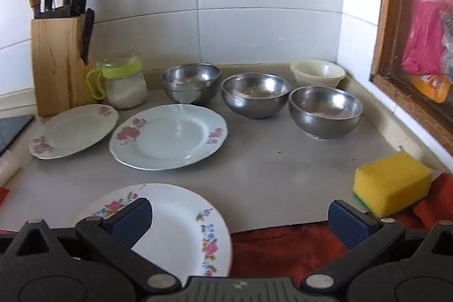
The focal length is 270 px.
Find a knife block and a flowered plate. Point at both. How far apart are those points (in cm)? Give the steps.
Knife block: at (60, 71), depth: about 44.1 cm
Flowered plate: at (166, 136), depth: about 40.4 cm
Difference in the image plane: about 28.2 cm
Depth difference = 44.1 - 40.4 = 3.7 cm
Straight-line distance = sqrt(difference in the image plane^2 + depth difference^2) = sqrt(28.2^2 + 3.7^2) = 28.4 cm
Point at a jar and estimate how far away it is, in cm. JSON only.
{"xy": [120, 82], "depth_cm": 45.9}
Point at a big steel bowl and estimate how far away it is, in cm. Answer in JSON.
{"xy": [323, 105], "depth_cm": 42.5}
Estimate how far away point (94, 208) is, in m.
0.261
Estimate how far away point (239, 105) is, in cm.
41.9
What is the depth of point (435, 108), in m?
0.324
